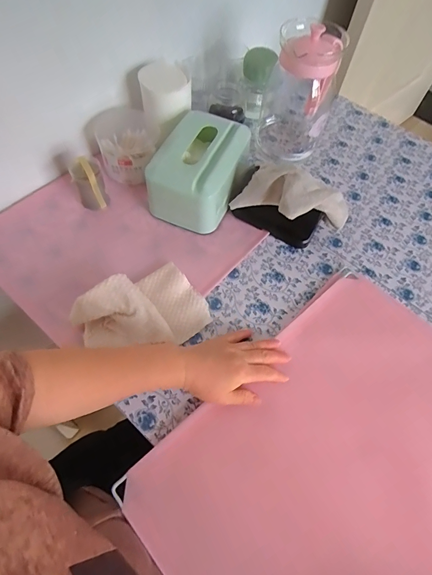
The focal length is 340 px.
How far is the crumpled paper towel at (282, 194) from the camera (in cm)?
51.4
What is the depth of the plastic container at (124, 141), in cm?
59.5
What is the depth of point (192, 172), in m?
0.51
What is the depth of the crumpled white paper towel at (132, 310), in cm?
46.0
